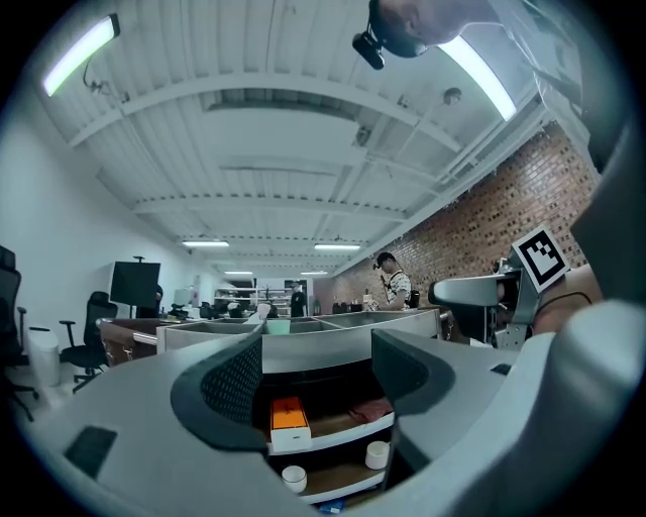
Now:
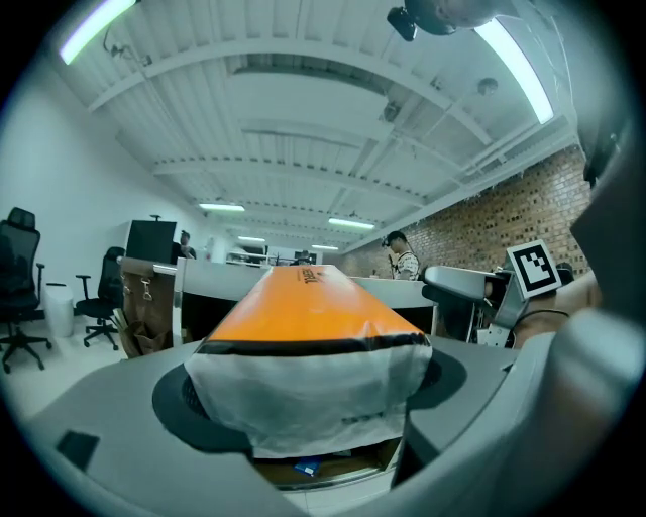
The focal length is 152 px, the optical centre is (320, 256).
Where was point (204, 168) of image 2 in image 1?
[185, 206]
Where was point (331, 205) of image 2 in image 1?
[315, 232]
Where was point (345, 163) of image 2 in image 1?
[324, 190]
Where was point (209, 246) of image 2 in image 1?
[196, 284]
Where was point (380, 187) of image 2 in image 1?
[360, 209]
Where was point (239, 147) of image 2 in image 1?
[219, 184]
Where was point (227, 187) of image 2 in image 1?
[210, 223]
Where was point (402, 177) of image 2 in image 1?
[380, 196]
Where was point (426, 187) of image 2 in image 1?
[404, 202]
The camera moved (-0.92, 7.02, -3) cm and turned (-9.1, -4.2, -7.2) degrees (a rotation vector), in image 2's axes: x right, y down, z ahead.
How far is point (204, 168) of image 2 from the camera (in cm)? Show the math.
Same point in image 1: (185, 206)
Lens distortion: too large to triangulate
Depth: about 213.0 cm
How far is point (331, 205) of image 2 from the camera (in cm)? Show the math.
Same point in image 1: (315, 232)
Lens distortion: small
With the camera's turn undone = (315, 232) rotated by (9.1, 4.2, 7.2) degrees = (331, 207)
Disparity in y = 207 - 205 = 2 px, too small to triangulate
Depth: about 392.6 cm
